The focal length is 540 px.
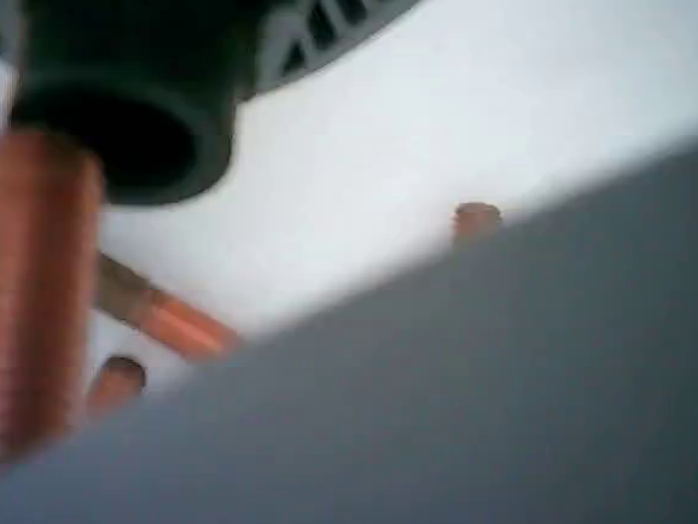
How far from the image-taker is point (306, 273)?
0.828 ft

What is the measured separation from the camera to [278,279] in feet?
0.82

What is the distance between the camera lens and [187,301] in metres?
0.25

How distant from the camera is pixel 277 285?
0.821 feet

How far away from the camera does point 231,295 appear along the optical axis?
24.9 centimetres

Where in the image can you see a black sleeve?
(124, 95)

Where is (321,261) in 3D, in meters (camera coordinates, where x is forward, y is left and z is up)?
(0.255, 0.013, 0.000)

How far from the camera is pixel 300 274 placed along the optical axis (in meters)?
0.25

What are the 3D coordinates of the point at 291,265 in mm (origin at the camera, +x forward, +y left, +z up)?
(254, 27, -1)

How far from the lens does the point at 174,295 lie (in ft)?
0.82

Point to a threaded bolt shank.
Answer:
(27, 289)

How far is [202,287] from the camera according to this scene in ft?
0.82
